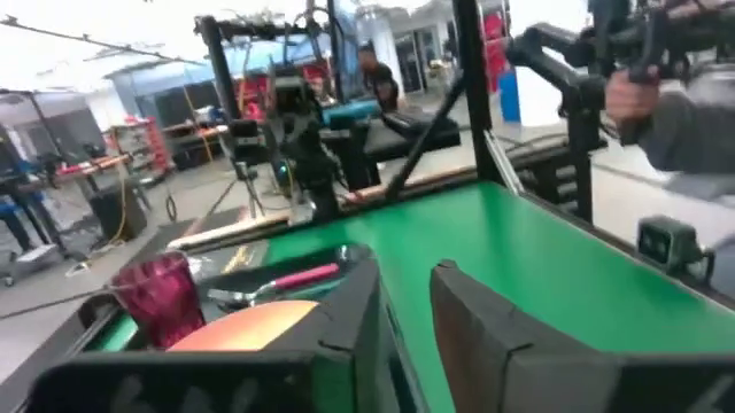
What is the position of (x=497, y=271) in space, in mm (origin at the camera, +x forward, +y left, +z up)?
(477, -163, -79)

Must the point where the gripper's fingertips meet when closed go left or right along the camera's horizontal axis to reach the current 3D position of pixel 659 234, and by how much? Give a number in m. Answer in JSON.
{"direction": "right", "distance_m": 0.300}

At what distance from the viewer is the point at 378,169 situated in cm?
113.1

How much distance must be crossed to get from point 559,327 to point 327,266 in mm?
341

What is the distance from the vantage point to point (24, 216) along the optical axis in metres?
3.767

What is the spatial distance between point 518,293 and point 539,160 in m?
0.463

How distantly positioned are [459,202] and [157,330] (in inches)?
20.93

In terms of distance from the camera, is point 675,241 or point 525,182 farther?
point 525,182

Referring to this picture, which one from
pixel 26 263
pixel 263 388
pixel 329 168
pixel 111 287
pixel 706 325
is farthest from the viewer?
pixel 26 263

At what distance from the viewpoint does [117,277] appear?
0.459 metres

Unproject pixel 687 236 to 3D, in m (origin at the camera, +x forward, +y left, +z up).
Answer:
(0.381, -0.328, -0.028)

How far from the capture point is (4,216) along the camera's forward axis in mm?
3684

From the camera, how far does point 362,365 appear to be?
63mm

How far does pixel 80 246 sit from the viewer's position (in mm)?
3844

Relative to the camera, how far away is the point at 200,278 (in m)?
0.645

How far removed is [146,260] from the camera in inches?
19.07

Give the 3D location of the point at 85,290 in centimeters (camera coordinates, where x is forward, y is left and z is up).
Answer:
(294.4, 228.3, -64.8)

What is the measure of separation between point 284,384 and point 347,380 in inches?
0.58

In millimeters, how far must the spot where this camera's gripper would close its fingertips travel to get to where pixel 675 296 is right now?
393

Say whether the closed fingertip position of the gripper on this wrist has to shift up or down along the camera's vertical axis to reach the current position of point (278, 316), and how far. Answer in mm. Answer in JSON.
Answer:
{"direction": "down", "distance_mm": 106}

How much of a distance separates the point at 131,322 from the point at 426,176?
621 mm

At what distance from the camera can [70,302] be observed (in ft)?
9.174

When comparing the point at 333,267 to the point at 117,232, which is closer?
the point at 333,267

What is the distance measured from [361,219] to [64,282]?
365.8cm

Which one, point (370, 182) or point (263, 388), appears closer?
point (263, 388)

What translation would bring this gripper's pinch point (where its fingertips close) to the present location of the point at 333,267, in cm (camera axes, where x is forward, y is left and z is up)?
(46.9, 6.8, -7.1)

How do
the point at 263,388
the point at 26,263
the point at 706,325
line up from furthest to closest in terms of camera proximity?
the point at 26,263 > the point at 706,325 > the point at 263,388
